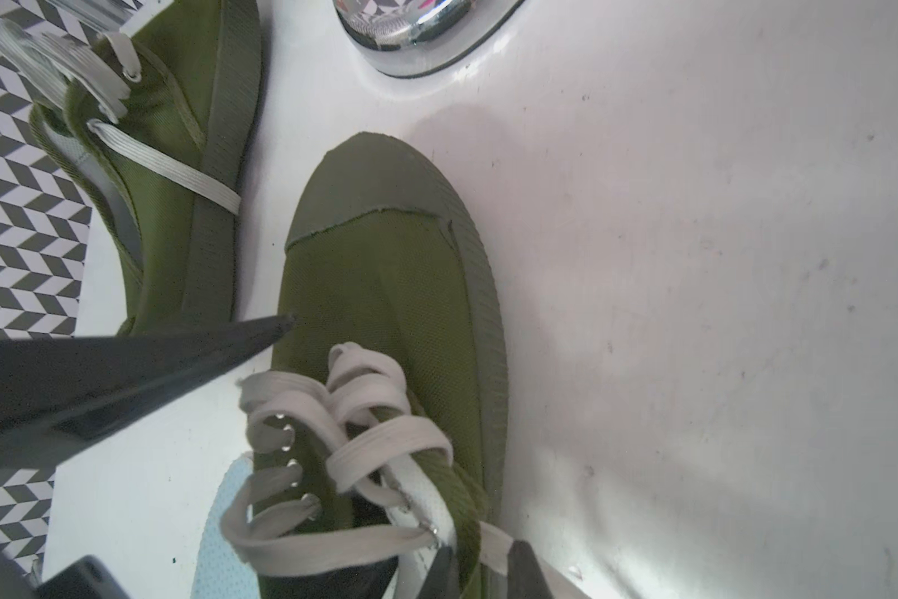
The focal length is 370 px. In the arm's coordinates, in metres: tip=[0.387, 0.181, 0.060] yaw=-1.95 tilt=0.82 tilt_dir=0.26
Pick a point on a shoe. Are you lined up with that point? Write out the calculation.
Shoe: pixel (144, 108)
Where the gripper would land, going straight down: (479, 552)
Gap right in the image: about -0.228 m
Gap up in the image: about 0.210 m
Image right, in the arm's axes = (cos(yaw), sin(yaw)) = (cos(-1.95), sin(-1.95)) = (-0.370, -0.929)
Image up, in the arm's axes = (-sin(yaw), cos(yaw)) = (0.929, -0.370)
Move = gap right * image right + gap up * image up = -0.228 * (-0.370, -0.929) + 0.210 * (0.929, -0.370) = (0.279, 0.134) m
Target = tip + move = (0.387, 0.181) + (0.279, 0.134) = (0.666, 0.315) m
Distance to move = sqrt(0.279^2 + 0.134^2) = 0.310 m
Lined up (within 0.02 m)? 0.310 >= 0.02, so no
